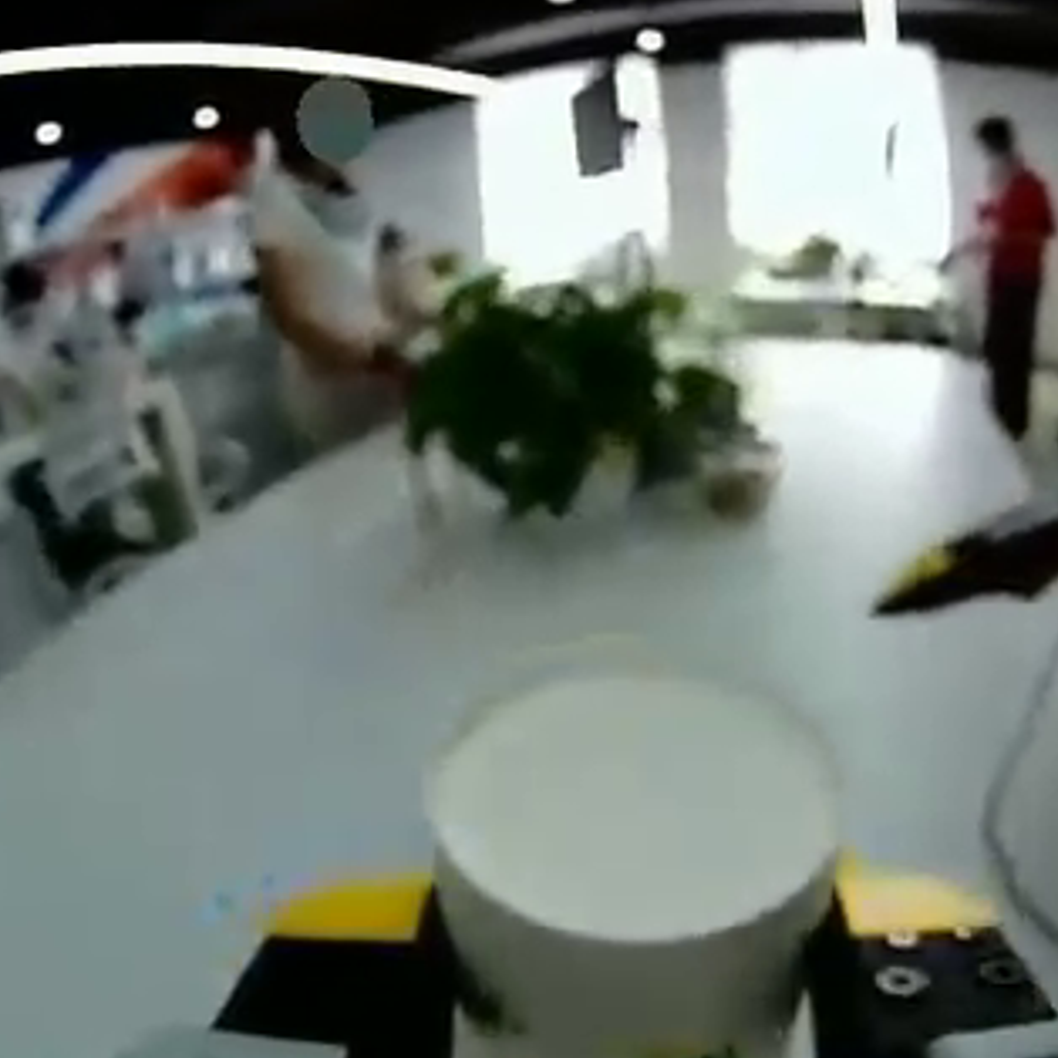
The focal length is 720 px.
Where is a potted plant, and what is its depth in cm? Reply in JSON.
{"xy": [557, 399], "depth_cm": 68.6}
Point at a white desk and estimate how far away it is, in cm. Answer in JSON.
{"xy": [237, 719], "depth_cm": 57.0}
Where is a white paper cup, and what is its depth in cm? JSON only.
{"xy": [631, 928], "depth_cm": 7.5}
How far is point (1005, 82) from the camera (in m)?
3.520
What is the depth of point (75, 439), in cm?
207.4
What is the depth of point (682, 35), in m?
4.245
